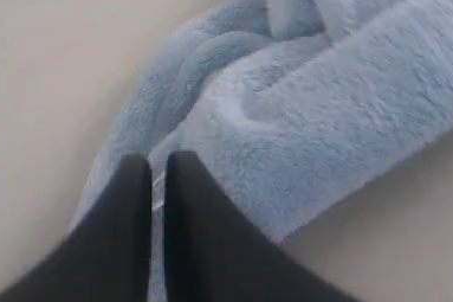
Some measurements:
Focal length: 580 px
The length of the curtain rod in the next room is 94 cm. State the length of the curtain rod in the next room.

The curtain rod in the next room is 94 cm long.

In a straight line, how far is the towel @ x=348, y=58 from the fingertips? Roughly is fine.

Roughly 6 in.

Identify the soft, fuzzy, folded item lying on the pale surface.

It is a towel or a similar fluffy cloth.

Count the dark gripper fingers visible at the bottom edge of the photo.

Two

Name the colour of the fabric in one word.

Blue

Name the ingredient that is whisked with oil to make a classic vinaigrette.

Vinegar

